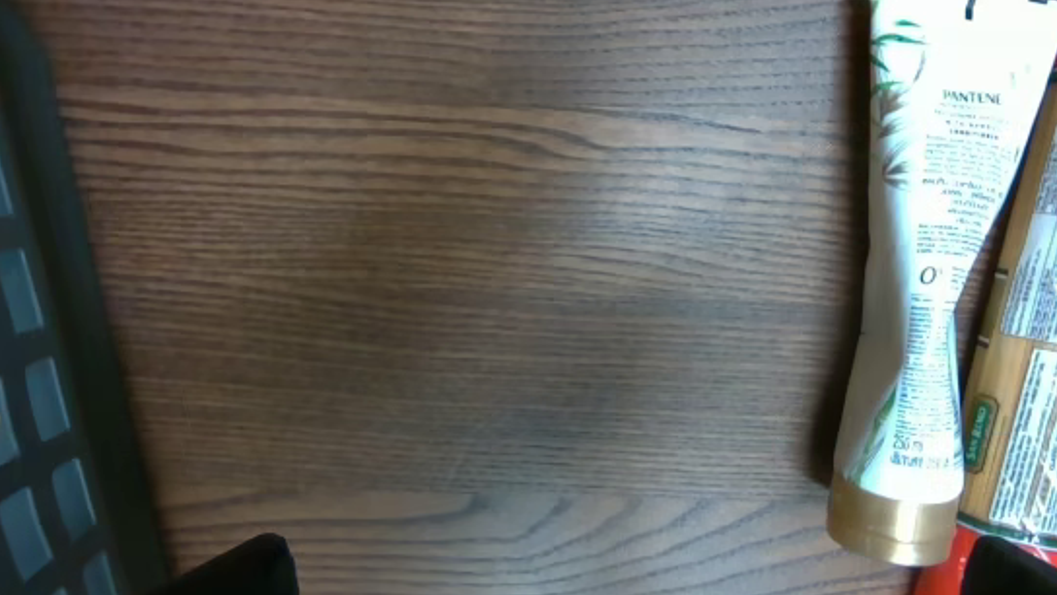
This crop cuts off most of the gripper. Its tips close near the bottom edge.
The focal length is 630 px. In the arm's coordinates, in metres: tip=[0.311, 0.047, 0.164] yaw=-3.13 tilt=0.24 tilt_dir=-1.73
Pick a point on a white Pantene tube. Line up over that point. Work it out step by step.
White Pantene tube: pixel (962, 51)
Spot straight below the gripper: (599, 339)
Offset right in the image ≈ 0.126 m
Offset up in the image ≈ 0.110 m
Image right, in the arm's axes = (cos(yaw), sin(yaw)) = (cos(-3.13), sin(-3.13)) = (-1.000, -0.012)
Image up, in the arm's axes = (-sin(yaw), cos(yaw)) = (0.012, -1.000)
Move = offset right × image right + offset up × image up = 0.126 × (-1.000, -0.012) + 0.110 × (0.012, -1.000) = (-0.125, -0.112) m
Goal = tip + move = (0.311, 0.047) + (-0.125, -0.112) = (0.186, -0.065) m
Distance to move = √((-0.125)² + (-0.112)²) = 0.168 m
Lined up before moving (within 0.02 m)? 0.168 ≥ 0.02, so no
